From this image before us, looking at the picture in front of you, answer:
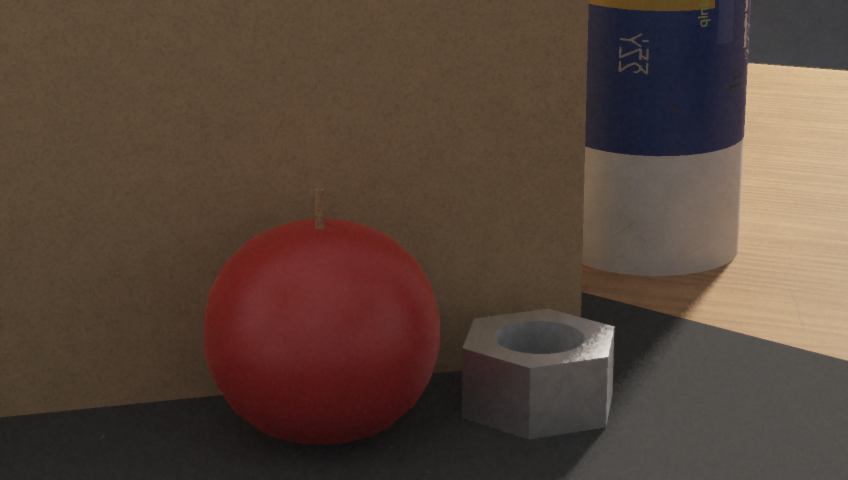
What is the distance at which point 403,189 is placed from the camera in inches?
22.05

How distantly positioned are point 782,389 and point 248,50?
0.174m

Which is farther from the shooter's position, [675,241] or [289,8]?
[675,241]

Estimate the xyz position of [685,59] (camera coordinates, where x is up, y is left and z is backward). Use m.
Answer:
(0.056, -0.081, -0.637)

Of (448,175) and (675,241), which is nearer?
(448,175)

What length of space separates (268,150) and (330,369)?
0.239ft

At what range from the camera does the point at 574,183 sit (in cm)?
57.2

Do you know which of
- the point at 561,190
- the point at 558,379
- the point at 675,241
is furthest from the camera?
the point at 675,241

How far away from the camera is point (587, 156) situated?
2.156ft

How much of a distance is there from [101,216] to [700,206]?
0.681ft

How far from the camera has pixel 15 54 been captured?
20.53 inches

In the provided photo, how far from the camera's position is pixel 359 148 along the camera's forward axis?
1.814 ft

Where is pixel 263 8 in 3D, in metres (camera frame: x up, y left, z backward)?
(0.060, 0.042, -0.534)

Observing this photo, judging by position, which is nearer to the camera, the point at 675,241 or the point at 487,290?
the point at 487,290

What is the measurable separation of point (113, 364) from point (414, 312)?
3.63 inches

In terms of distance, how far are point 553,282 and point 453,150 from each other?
0.050 metres

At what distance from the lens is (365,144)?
55.3 cm

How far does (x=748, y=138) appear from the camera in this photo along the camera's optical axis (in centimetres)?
81.3

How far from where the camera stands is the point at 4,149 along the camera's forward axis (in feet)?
1.733

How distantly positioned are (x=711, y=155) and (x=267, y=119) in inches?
6.73

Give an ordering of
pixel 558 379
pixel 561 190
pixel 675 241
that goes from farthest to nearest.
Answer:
pixel 675 241, pixel 561 190, pixel 558 379

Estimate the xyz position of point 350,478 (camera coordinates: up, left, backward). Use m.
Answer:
(-0.060, 0.018, -0.514)

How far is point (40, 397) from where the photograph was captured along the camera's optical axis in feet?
1.810
